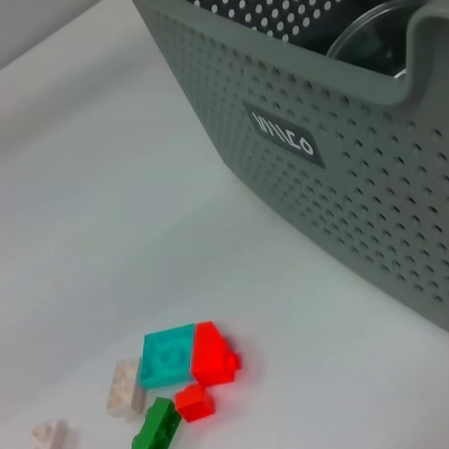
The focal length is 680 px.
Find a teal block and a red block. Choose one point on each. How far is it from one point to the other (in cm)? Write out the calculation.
Teal block: at (167, 349), depth ≈ 37.0 cm
Red block: at (194, 405), depth ≈ 33.7 cm
Difference in the image plane ≈ 2.8 cm
Depth difference = 37.0 - 33.7 = 3.3 cm
Total distance = sqrt(difference in the image plane^2 + depth difference^2) = sqrt(2.8^2 + 3.3^2) = 4.3 cm
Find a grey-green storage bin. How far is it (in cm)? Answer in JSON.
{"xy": [431, 178], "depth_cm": 22.9}
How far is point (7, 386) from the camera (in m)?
0.417
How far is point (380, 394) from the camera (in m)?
0.313
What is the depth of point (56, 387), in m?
0.399
